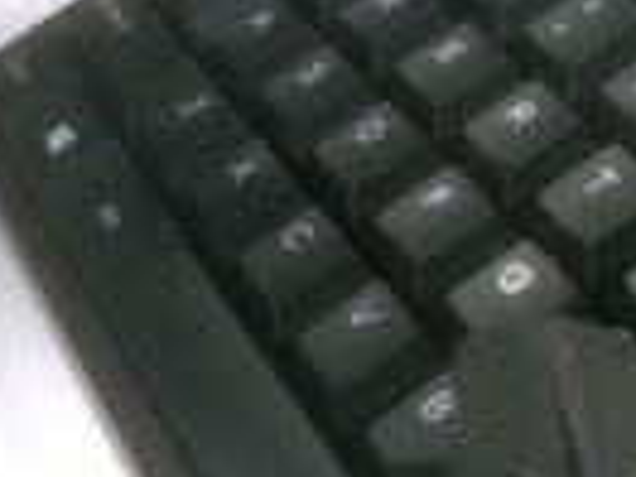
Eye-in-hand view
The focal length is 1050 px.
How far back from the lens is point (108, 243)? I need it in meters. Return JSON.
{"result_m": 0.171}
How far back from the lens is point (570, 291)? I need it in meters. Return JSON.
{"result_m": 0.134}
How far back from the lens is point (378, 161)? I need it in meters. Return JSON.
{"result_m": 0.160}
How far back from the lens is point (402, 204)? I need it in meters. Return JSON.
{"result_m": 0.153}
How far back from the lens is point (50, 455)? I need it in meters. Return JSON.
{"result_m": 0.172}
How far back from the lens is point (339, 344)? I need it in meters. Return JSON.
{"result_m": 0.142}
